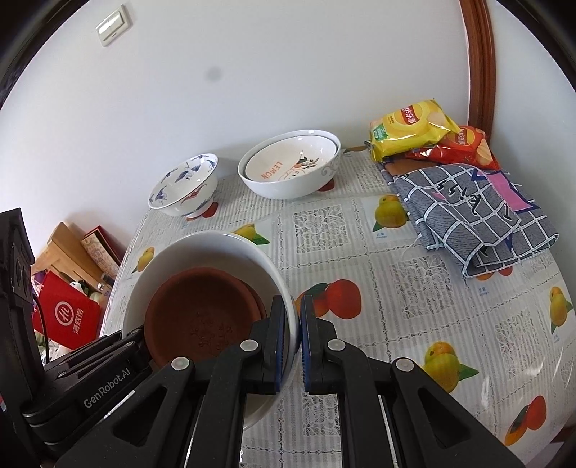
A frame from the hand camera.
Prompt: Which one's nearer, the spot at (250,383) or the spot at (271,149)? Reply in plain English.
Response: The spot at (250,383) sits closer.

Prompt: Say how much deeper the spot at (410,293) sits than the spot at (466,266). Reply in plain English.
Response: The spot at (410,293) is 44 mm farther back.

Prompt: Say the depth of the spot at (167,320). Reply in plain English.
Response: It's about 114 mm away.

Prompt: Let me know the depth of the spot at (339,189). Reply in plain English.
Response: The depth is 387 mm.

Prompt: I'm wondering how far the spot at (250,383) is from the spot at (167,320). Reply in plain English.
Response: roughly 79 mm

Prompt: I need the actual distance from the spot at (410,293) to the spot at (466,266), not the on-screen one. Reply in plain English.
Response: About 77 mm, straight-line.

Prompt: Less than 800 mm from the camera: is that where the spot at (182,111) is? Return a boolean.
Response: True

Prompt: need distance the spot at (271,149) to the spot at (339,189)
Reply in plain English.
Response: 179 mm

